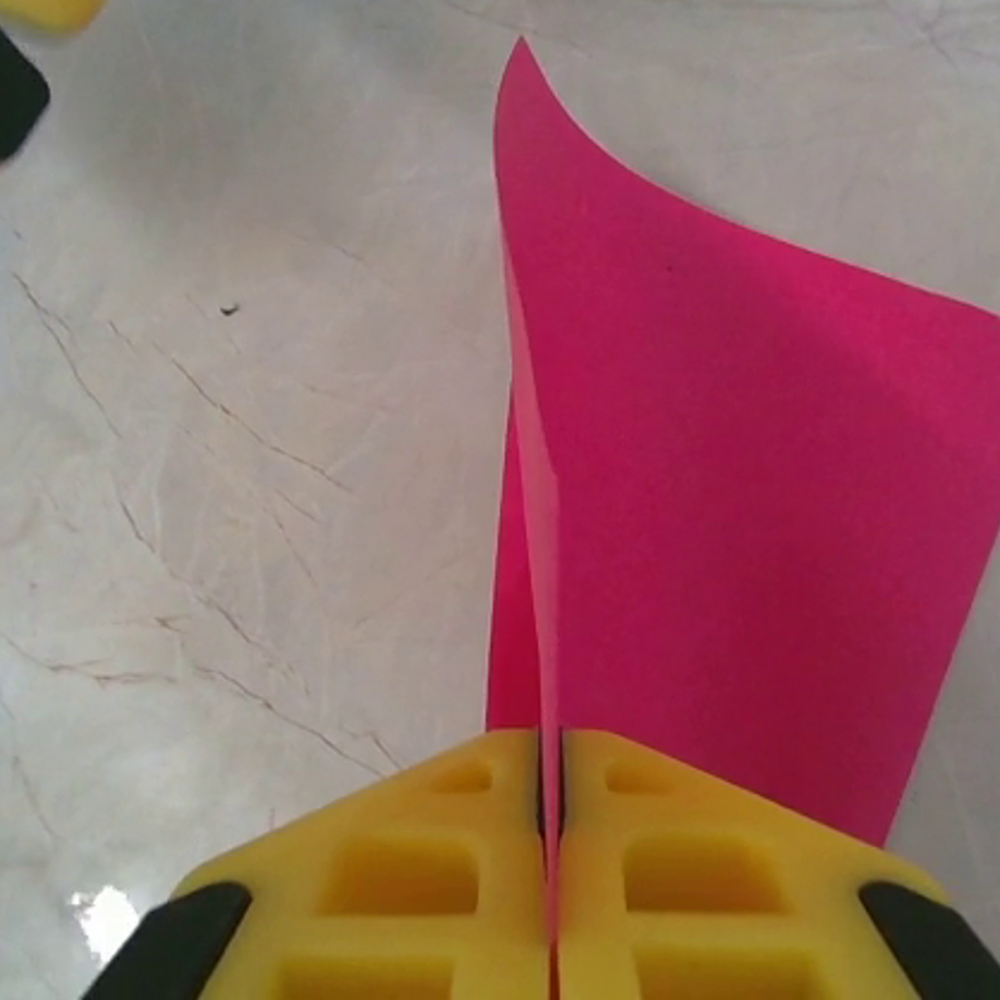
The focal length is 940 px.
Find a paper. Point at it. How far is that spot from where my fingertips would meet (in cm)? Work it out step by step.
Where the fingertips would meet: at (554, 783), depth ~ 9.3 cm
Paper: at (771, 438), depth ~ 13.5 cm
Forward = object depth - fingertip depth = 13.5 - 9.3 = 4.2 cm
Right of the fingertips ~ 3.2 cm
Down from the fingertips ~ -3.4 cm
Distance = sqrt(forward**2 + right**2 + down**2) = sqrt(4.2**2 + 3.2**2 + (-3.4)**2) = 6.3 cm
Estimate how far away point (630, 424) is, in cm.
14.0
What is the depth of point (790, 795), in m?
0.12
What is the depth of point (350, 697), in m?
0.13
